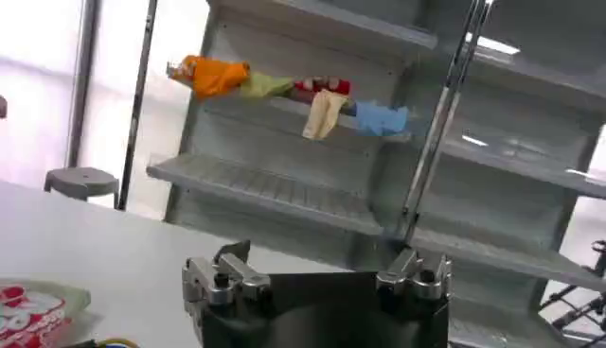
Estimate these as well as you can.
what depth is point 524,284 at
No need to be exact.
Estimated at 154 cm.
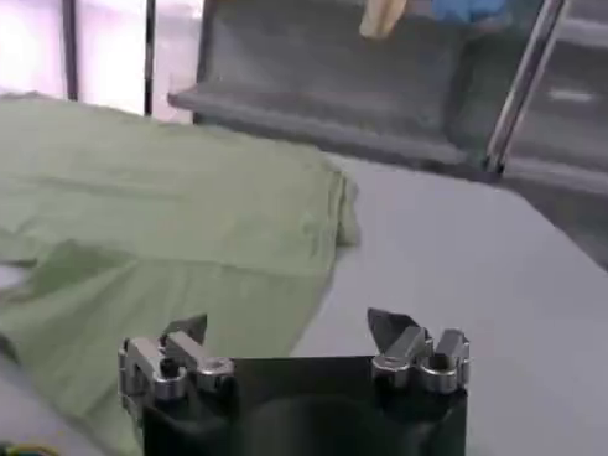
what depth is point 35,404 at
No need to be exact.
Estimated at 18 cm.
